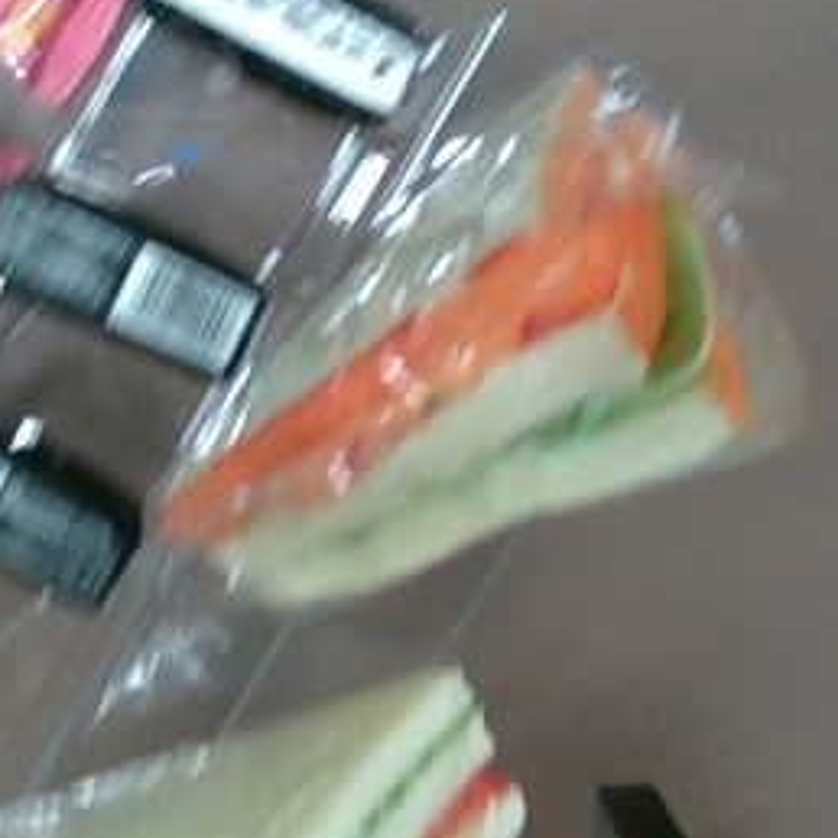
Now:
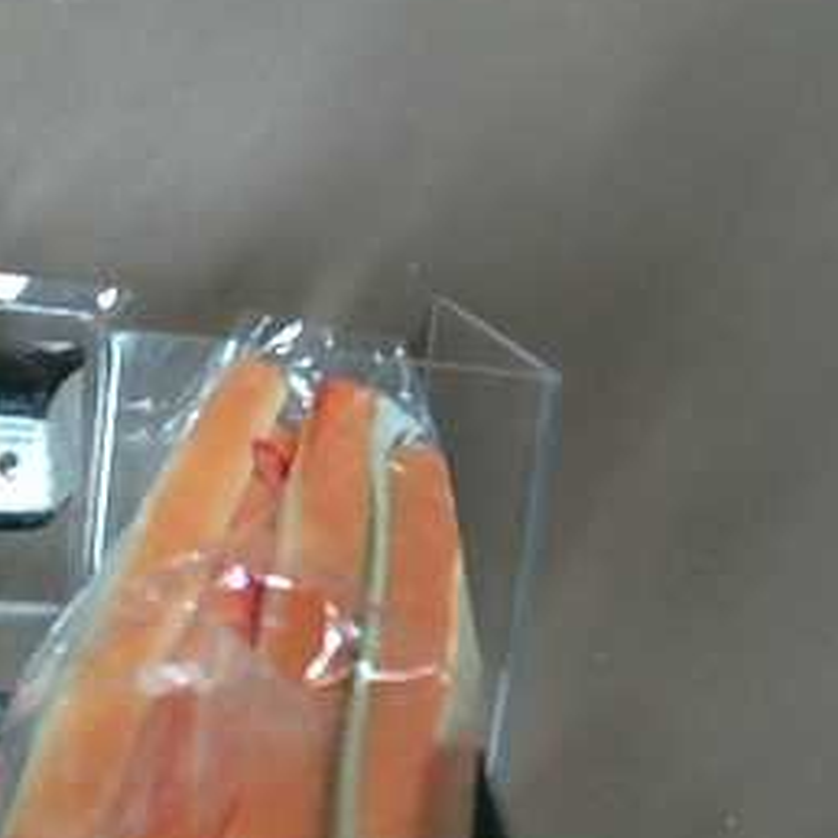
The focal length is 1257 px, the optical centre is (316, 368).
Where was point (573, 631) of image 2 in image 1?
hidden
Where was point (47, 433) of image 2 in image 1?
[414, 61]
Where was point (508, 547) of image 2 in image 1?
hidden
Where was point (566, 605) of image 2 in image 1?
hidden
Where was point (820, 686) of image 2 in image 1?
[710, 554]
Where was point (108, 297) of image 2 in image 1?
hidden
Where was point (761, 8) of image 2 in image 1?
out of view
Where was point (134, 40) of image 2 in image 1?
out of view
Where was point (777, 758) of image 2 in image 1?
[659, 595]
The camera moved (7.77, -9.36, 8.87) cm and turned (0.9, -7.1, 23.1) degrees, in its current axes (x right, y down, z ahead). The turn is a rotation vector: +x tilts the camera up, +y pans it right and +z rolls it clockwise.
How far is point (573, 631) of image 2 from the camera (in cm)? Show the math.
Same point in image 1: hidden, so can't triangulate
Depth ≈ 37.0 cm
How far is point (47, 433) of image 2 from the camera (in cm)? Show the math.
Same point in image 1: (414, 61)
Lens distortion: small
With the camera's turn undone = (414, 61) rotated by (-0.9, 7.1, -23.1) degrees = (442, 33)
Disparity in y = 33 - 433 = -400 px
Pixels from centre = 33 - 368 = -335 px
Depth = (focal length × move down - pixels from centre × move ahead) / disparity = (1257 × (-9.36) - (-335) × 8.87) / (-400) = (-11765.52 - (-2971.45)) / (-400) = -8794.07 / (-400) = 22.0 cm
